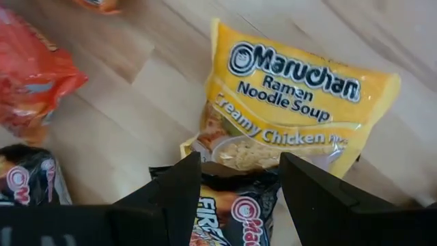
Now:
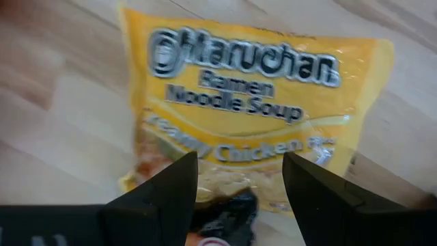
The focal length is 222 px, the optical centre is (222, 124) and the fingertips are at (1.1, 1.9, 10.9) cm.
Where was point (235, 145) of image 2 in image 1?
[277, 131]
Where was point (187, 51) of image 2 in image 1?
[258, 60]
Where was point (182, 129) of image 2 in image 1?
[242, 113]
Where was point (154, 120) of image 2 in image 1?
[223, 104]
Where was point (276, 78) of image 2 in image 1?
[315, 89]
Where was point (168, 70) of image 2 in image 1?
[242, 71]
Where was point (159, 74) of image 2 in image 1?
[235, 72]
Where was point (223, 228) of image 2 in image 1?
[254, 192]
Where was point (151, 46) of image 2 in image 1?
[234, 52]
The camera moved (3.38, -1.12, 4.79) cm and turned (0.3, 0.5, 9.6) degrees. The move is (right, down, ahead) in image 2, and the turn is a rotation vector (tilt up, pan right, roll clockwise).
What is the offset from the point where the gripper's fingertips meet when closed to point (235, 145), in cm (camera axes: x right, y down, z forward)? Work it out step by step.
Match in image 1: (277, 131)
Lens distortion: small
Corrected for the turn = (277, 131) rotated by (-0.3, -0.5, -9.6) degrees = (275, 123)
Disparity in x = 275 − 235 = 40 px
Pixels from centre = 275 − 222 = 53 px
Depth = (focal length × move right − pixels from centre × move ahead) / disparity = (222 × 3.38 − 53 × 4.79) / 40 = (750.36 − 253.87) / 40 = 496.49 / 40 = 12.4 cm
Right of the camera = (x − centre x) × depth / focal length = (235 − 222) × 12.4 / 222 = 0.7 cm
Down from the camera = (y − centre y) × depth / focal length = (145 − 124) × 12.4 / 222 = 1.2 cm
From the fingertips = (right, down, depth) − fingertips = (0.7, 1.2, 12.4) − (1.1, 1.9, 10.9) = (-0.4, -0.7, 1.5) cm
Between the fingers? no
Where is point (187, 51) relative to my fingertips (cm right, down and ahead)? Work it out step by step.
Match in image 1: (258, 60)
Lens distortion: small
Corrected for the turn = (258, 60) rotated by (-0.3, -0.5, -9.6) degrees = (245, 56)
Disparity in x = 245 − 187 = 58 px
Pixels from centre = 245 − 222 = 23 px
Depth = (focal length × move right − pixels from centre × move ahead) / disparity = (222 × 3.38 − 23 × 4.79) / 58 = (750.36 − 110.17) / 58 = 640.19 / 58 = 11.0 cm
Right of the camera = (x − centre x) × depth / focal length = (187 − 222) × 11.0 / 222 = -1.7 cm
Down from the camera = (y − centre y) × depth / focal length = (51 − 124) × 11.0 / 222 = -3.6 cm
From the fingertips = (right, down, depth) − fingertips = (-1.7, -3.6, 11.0) − (1.1, 1.9, 10.9) = (-2.8, -5.5, 0.1) cm
Between the fingers? no
